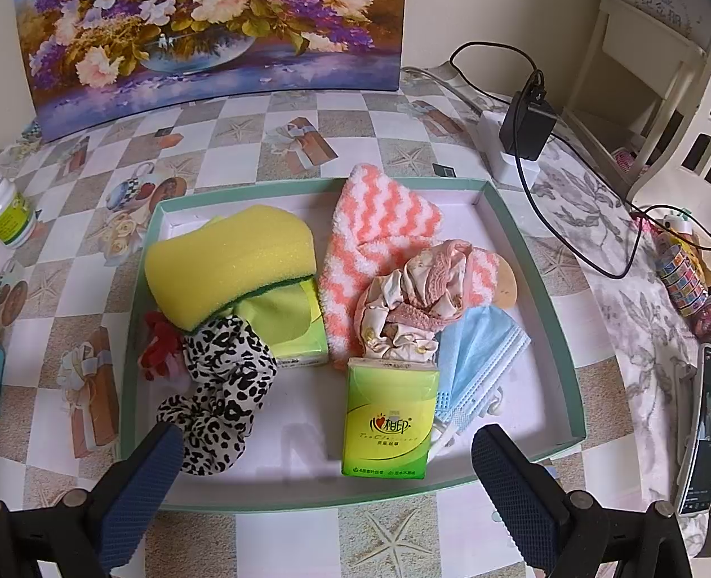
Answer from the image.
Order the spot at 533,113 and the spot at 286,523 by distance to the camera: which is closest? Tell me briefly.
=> The spot at 286,523, it seems.
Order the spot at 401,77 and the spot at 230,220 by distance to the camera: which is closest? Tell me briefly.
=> The spot at 230,220, it seems.
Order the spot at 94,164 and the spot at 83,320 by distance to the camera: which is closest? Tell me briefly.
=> The spot at 83,320, it seems.
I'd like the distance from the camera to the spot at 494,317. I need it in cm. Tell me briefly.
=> 22.4 cm.
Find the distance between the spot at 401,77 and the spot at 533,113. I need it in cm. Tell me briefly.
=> Somewhere around 27.2 cm.
